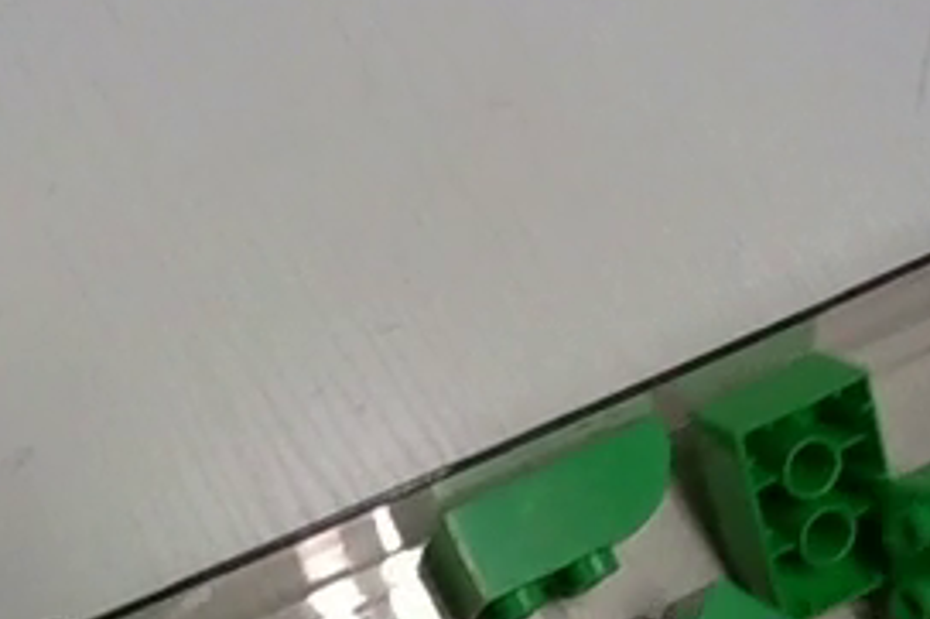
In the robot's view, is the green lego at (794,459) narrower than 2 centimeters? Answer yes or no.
No.
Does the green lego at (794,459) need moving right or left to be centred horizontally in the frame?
Left.
